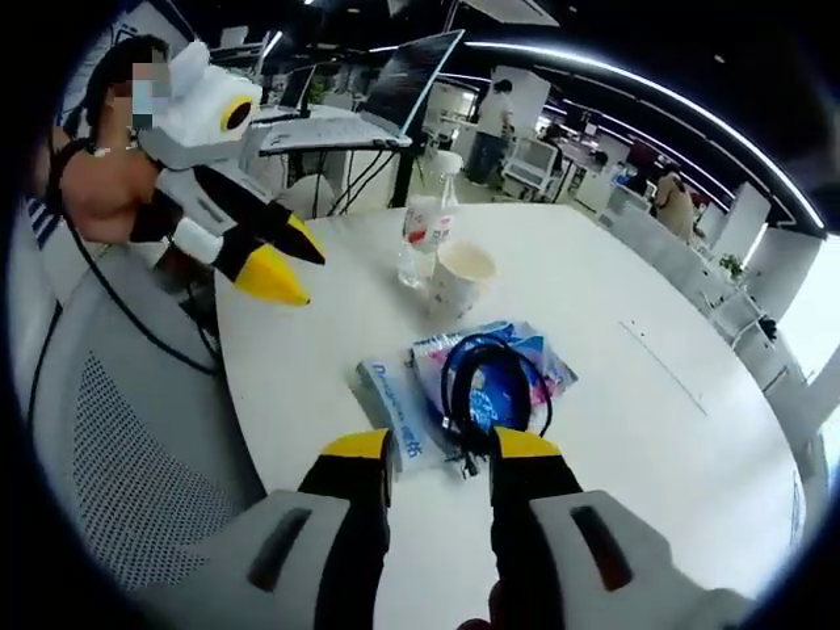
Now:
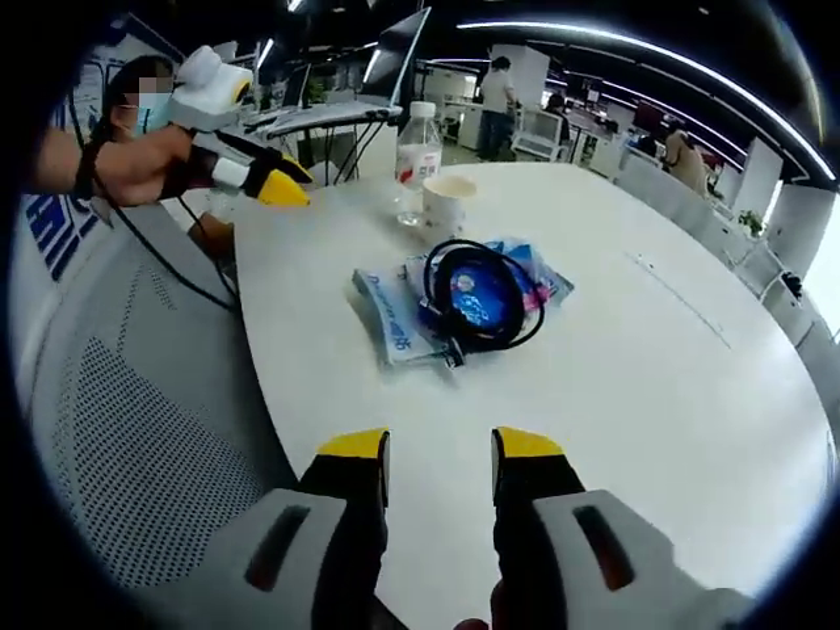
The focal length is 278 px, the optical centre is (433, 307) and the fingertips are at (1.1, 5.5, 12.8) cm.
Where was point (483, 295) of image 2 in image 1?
[493, 391]
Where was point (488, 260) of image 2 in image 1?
[504, 359]
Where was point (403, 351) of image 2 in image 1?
[415, 457]
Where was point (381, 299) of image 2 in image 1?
[390, 399]
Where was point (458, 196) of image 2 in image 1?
[475, 277]
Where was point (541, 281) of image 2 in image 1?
[549, 374]
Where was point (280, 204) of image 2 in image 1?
[266, 299]
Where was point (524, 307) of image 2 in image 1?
[530, 402]
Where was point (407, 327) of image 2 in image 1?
[417, 428]
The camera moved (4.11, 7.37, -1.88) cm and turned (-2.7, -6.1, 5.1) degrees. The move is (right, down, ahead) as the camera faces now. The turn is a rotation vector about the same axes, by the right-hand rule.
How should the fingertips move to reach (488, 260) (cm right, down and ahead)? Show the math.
In image 1: (504, 359)
Lens distortion: small
With the camera's turn undone = (504, 359) rotated by (2.7, 6.1, -5.1) degrees = (540, 339)
Shift in y = 339 - 260 = 79 px
Pixels from centre = 339 - 307 = 32 px
Depth = (focal length * move down - pixels from centre * move ahead) / shift = (278 * 7.37 - 32 * (-1.88)) / 79 = (2048.86 - (-60.16)) / 79 = 2109.02 / 79 = 26.7 cm
Right of the camera = (x - centre x) * depth / focal length = (488 - 433) * 26.7 / 278 = 5.3 cm
Down from the camera = (y - centre y) * depth / focal length = (260 - 307) * 26.7 / 278 = -4.5 cm
From the fingertips = (right, down, depth) - fingertips = (5.3, -4.5, 26.7) - (1.1, 5.5, 12.8) = (4.2, -10.0, 13.9) cm
Would the fingertips close on that exact spot? no
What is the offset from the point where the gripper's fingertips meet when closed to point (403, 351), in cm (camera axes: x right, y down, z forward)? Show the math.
In image 1: (415, 457)
Lens distortion: too large to triangulate
Depth by eye ~ 21.7 cm
Right of the camera = (x - centre x) * depth / focal length = (403 - 433) * 21.7 / 278 = -2.3 cm
Down from the camera = (y - centre y) * depth / focal length = (351 - 307) * 21.7 / 278 = 3.4 cm
From the fingertips = (right, down, depth) - fingertips = (-2.3, 3.4, 21.7) - (1.1, 5.5, 12.8) = (-3.4, -2.1, 8.9) cm
Would the fingertips close on that exact spot? no
